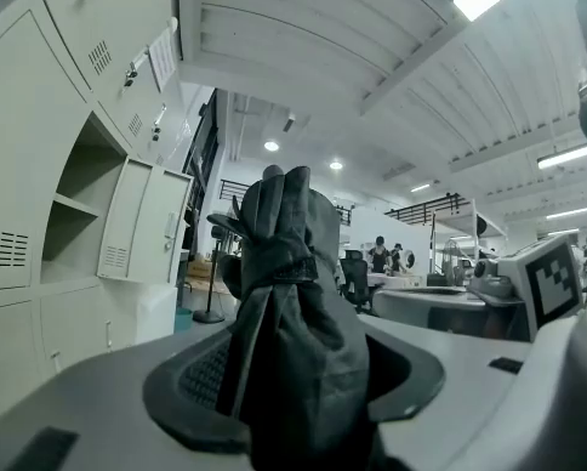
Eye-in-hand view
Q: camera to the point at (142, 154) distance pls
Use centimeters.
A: I'd say 55.1 centimeters.
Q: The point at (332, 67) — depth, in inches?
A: It's roughly 51.9 inches from the lens.
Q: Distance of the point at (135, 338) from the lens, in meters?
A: Close to 0.649 meters.
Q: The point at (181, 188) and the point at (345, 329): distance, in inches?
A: 28.3 inches
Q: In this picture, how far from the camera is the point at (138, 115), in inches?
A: The camera is 17.2 inches from the point at (138, 115).
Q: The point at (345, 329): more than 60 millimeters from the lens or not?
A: Yep.
